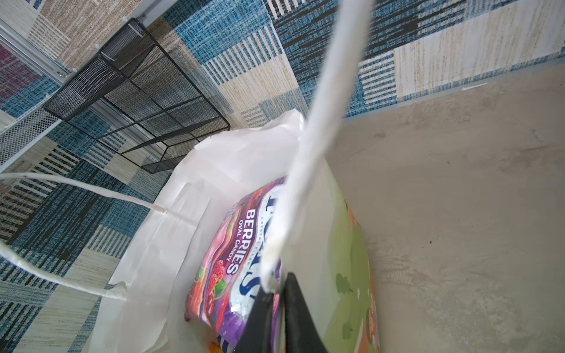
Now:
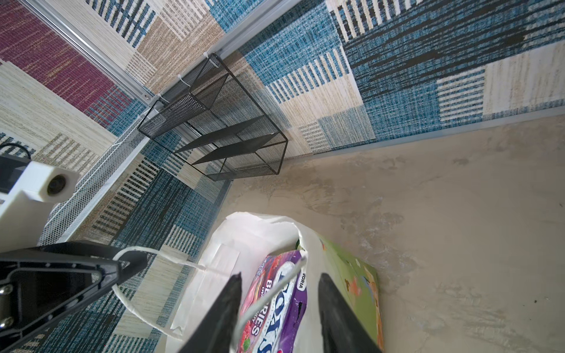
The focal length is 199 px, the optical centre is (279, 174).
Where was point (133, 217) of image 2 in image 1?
[39, 216]
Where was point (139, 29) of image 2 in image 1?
out of view
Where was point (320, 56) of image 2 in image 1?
[252, 33]
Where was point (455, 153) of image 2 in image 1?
[376, 129]
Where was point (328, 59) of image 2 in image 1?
[260, 37]
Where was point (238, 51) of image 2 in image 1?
[166, 21]
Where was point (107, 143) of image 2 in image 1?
[1, 126]
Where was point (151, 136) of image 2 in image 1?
[65, 117]
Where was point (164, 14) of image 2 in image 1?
out of view
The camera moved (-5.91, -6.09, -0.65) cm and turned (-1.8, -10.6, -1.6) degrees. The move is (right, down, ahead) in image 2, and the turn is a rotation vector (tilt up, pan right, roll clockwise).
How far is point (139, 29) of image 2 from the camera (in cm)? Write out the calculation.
In image 1: out of view, so can't triangulate
Estimated depth: about 49.9 cm
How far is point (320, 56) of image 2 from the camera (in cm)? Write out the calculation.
In image 1: (252, 33)
Lens distortion: small, but non-square pixels can throw off triangulation
Estimated depth: about 43.3 cm
